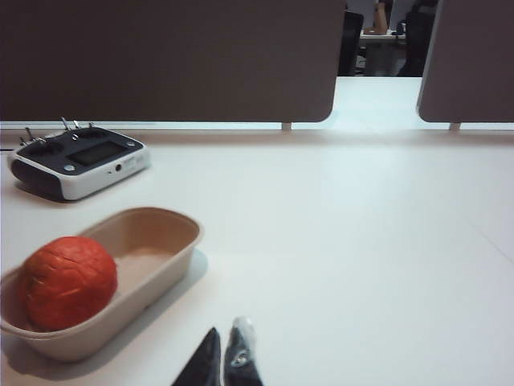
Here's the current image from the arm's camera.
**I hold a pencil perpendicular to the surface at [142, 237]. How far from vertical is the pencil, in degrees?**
69 degrees

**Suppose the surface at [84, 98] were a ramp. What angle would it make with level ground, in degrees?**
84 degrees

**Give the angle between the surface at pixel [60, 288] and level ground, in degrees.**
56 degrees

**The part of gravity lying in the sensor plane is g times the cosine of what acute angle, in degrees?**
27 degrees

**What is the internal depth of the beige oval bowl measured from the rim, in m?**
0.048 m

